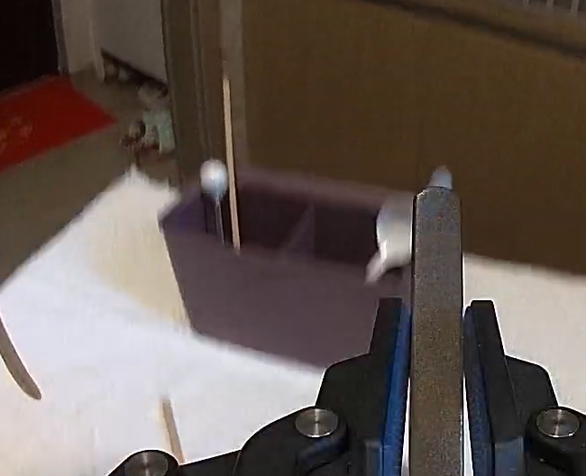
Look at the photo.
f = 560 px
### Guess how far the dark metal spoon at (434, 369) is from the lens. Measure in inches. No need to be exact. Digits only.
5

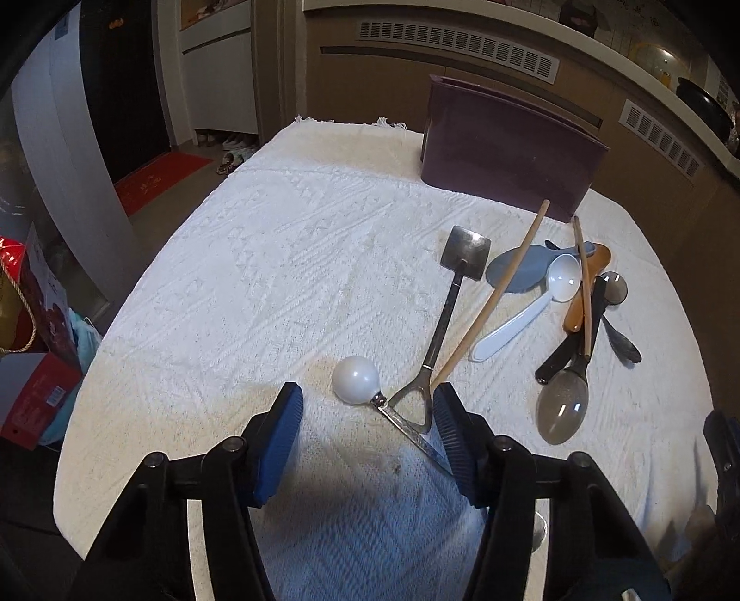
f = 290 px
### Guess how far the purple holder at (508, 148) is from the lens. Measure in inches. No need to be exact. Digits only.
8

